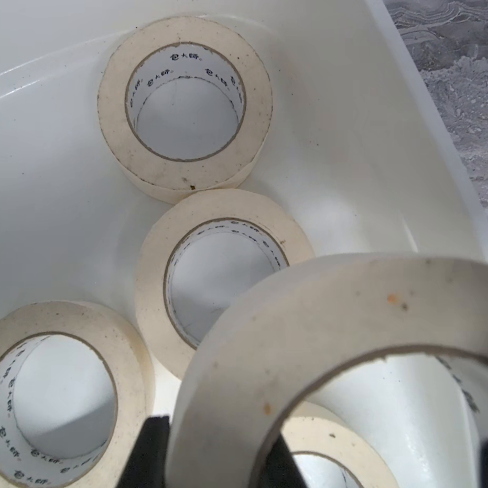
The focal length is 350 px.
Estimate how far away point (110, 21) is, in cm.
25.6
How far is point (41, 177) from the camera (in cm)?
26.0
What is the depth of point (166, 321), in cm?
21.3
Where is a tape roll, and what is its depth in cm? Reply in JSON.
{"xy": [182, 46], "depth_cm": 24.5}
